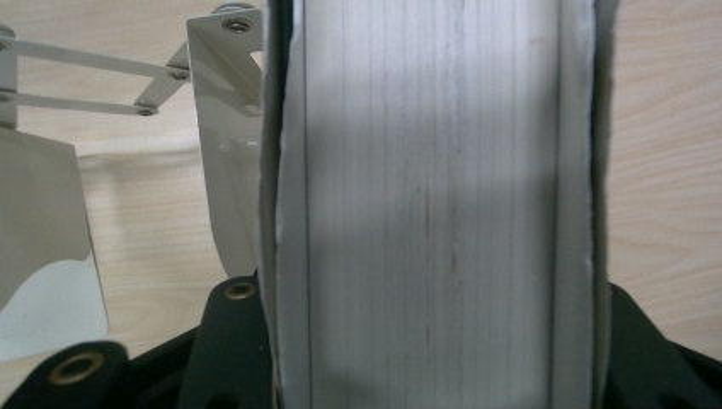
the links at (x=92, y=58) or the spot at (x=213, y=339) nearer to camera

the spot at (x=213, y=339)

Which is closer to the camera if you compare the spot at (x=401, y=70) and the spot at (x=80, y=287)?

the spot at (x=401, y=70)

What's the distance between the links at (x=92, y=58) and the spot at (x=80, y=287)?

about 19.3cm

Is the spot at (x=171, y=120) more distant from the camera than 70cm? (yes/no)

no

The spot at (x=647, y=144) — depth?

about 27.5cm

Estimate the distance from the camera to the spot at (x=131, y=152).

about 26.2cm

